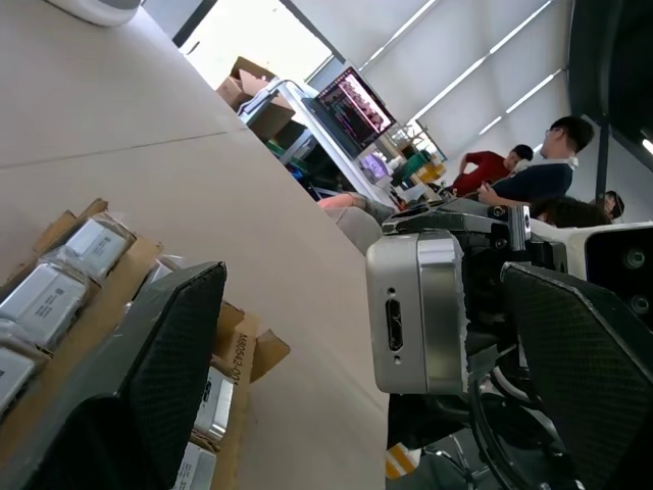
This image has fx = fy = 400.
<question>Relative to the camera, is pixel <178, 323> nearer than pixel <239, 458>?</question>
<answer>yep</answer>
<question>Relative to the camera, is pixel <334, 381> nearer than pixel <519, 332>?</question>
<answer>nope</answer>
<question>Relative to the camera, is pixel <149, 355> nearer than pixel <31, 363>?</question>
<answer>yep</answer>
